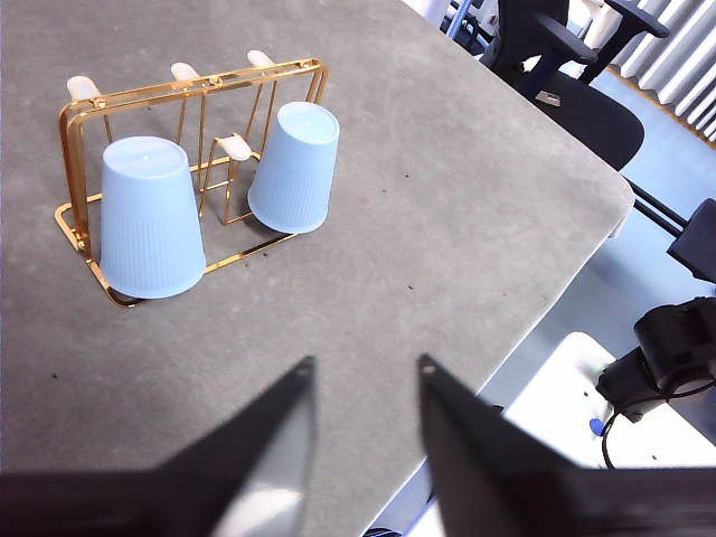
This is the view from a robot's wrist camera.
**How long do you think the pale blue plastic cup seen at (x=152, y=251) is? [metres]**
Approx. 0.127 m

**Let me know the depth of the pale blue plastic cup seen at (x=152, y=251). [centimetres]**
Approx. 38.9 cm

